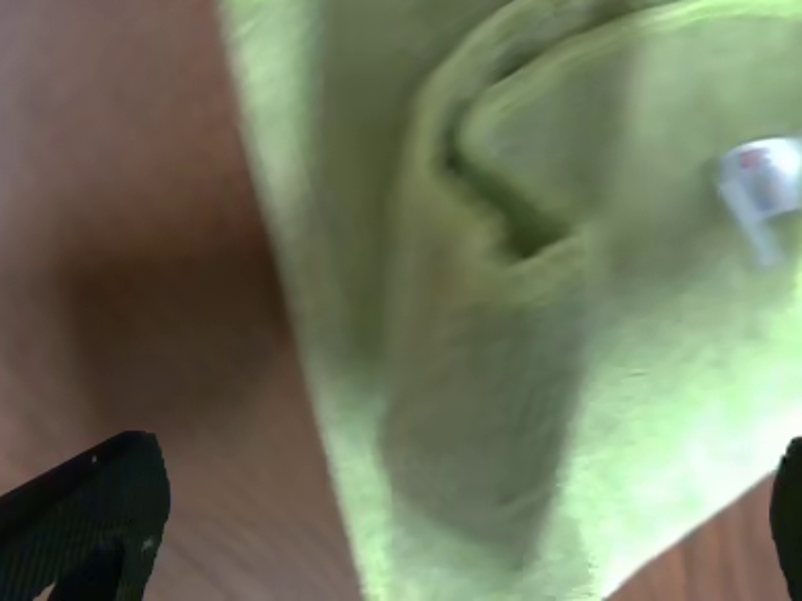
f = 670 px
### If a printed copy of the photo were rotated by 180 degrees twice, where would the cloth near <624, 273> be, left or right?
right

### On which side should I place a label so it sits over the cloth near <624, 273>, left or right?
right

